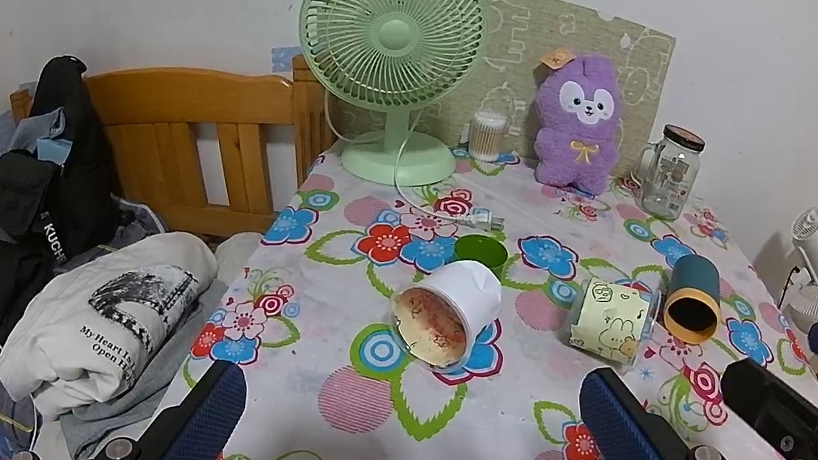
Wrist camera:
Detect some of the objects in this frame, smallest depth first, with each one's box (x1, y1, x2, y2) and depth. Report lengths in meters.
white paper cup: [393, 260, 501, 368]; 0.340 m
dark green cup: [663, 254, 720, 344]; 0.378 m
dark green cup: [454, 234, 509, 280]; 0.394 m
glass mason jar: [636, 125, 705, 220]; 0.519 m
purple plush toy: [535, 54, 621, 195]; 0.544 m
cotton swab container: [468, 108, 509, 163]; 0.618 m
wooden headboard: [84, 56, 333, 236]; 0.663 m

